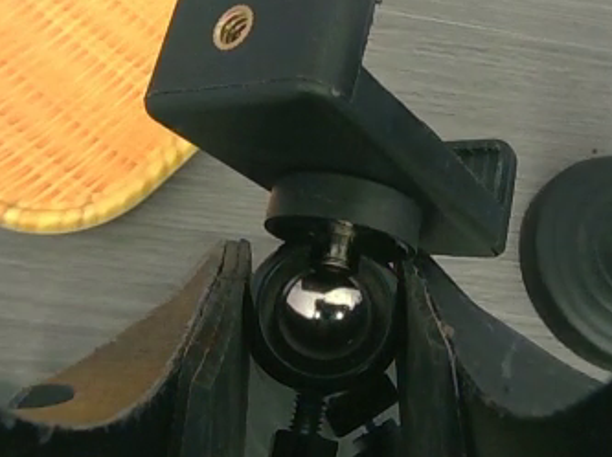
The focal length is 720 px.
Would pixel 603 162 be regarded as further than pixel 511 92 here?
No

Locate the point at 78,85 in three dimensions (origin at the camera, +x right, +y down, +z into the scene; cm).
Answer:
(-11.3, -7.2, 36.1)

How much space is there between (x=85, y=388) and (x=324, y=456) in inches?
2.13

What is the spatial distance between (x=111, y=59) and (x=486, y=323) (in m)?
0.31

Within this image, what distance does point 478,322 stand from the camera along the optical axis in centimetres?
10.0

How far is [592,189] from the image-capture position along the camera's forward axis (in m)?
0.35

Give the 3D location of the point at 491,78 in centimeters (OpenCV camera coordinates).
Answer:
(10.3, -8.4, 39.1)

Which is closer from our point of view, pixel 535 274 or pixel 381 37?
pixel 535 274

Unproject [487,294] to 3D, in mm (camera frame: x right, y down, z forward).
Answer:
(89, 32, 351)

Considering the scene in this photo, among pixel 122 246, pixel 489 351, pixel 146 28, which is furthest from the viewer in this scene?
pixel 146 28

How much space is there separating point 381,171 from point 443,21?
315 mm

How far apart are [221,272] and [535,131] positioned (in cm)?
29.8

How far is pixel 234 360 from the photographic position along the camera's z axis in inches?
4.53

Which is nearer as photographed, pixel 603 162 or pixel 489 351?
pixel 489 351

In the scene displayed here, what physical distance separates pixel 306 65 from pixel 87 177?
26.2 cm

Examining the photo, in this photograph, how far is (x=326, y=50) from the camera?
9.5 cm

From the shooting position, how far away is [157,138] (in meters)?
0.34

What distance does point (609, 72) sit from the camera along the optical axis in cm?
39.8

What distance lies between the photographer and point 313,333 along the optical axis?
0.383 ft

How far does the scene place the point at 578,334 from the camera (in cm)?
33.5

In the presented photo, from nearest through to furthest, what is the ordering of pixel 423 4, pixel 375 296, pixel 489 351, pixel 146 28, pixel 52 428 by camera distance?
pixel 52 428 → pixel 489 351 → pixel 375 296 → pixel 146 28 → pixel 423 4

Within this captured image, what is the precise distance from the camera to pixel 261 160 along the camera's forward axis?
11.4 centimetres
